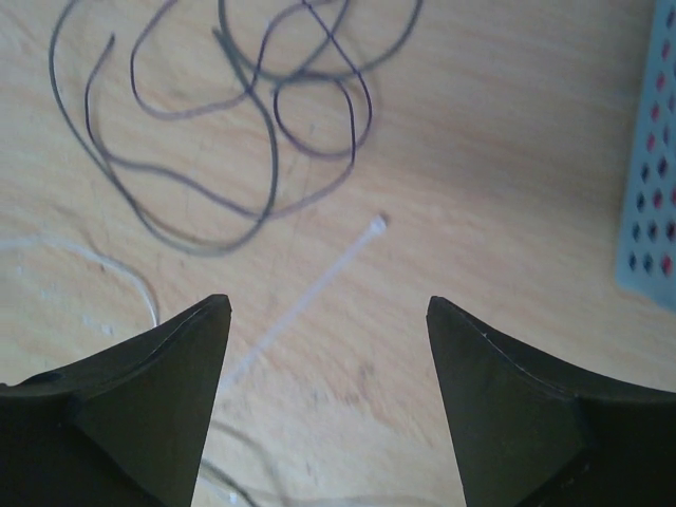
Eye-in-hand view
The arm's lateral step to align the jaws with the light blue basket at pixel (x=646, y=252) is 15 centimeters to the right.
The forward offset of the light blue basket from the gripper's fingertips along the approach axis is 4 centimeters.
